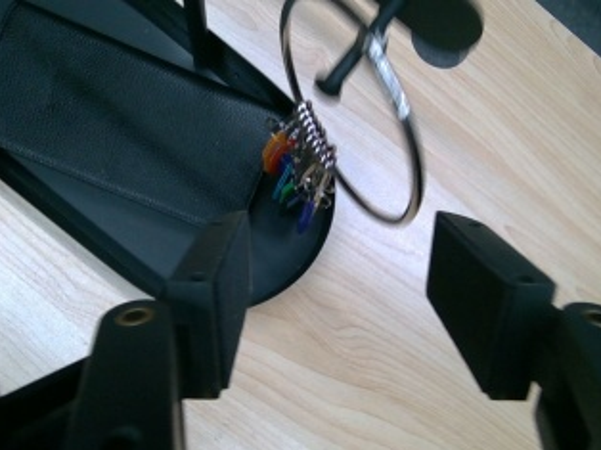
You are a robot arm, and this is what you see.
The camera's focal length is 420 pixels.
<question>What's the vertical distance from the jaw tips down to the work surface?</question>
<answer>The drop is 183mm.</answer>
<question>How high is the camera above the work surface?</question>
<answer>The camera is at 293mm.</answer>
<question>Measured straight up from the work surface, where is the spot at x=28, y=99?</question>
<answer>It's 17mm up.</answer>
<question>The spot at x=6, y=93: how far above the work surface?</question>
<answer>Its height is 19mm.</answer>
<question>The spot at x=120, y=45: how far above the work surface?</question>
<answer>Its height is 15mm.</answer>
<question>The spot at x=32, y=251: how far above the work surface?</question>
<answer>Its height is 0mm.</answer>
